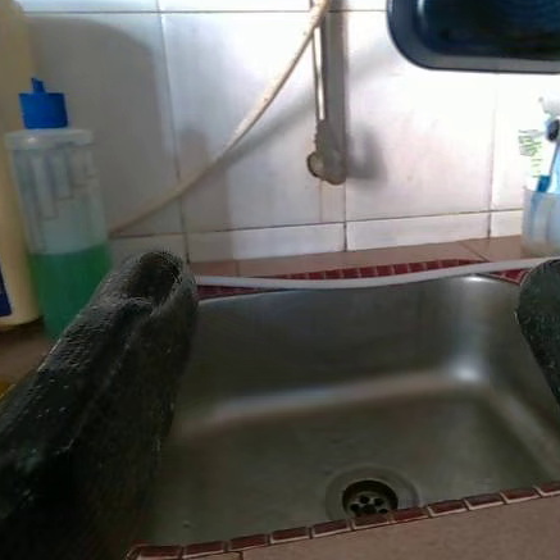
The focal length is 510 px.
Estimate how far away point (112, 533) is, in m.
0.07
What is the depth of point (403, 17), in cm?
53.9
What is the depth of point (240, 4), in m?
0.53
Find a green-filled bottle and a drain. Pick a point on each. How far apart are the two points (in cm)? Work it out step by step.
Green-filled bottle: at (53, 165), depth: about 36.4 cm
Drain: at (369, 496), depth: about 46.9 cm
Difference in the image plane: about 37.1 cm
Depth difference = 46.9 - 36.4 = 10.5 cm
Distance = sqrt(difference in the image plane^2 + depth difference^2) = sqrt(37.1^2 + 10.5^2) = 38.6 cm
